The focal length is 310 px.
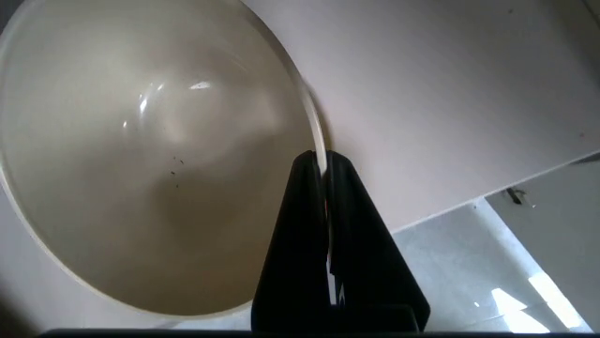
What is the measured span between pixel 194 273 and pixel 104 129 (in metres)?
0.10

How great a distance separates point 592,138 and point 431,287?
48.0 cm

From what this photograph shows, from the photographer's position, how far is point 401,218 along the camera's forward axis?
0.603 feet

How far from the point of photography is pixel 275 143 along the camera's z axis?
186 millimetres

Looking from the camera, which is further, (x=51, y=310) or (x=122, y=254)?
(x=51, y=310)

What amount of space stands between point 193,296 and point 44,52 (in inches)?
5.68

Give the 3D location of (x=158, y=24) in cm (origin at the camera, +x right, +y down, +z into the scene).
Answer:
(-7.8, -7.9, 16.7)

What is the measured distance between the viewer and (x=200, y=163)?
0.20 meters

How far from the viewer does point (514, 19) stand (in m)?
0.17

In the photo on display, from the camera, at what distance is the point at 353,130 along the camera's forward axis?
0.20 meters

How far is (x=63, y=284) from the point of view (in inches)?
9.96

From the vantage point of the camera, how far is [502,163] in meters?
0.17

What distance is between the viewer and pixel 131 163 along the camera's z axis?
0.19m

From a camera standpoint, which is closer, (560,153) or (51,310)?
(560,153)

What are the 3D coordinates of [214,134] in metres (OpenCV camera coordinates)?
(-0.056, -0.022, 0.199)

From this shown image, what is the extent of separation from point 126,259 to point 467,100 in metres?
0.22

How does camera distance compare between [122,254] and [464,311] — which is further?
[464,311]

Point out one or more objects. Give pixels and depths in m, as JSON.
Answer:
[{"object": "bowl", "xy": [169, 141], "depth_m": 0.201}]
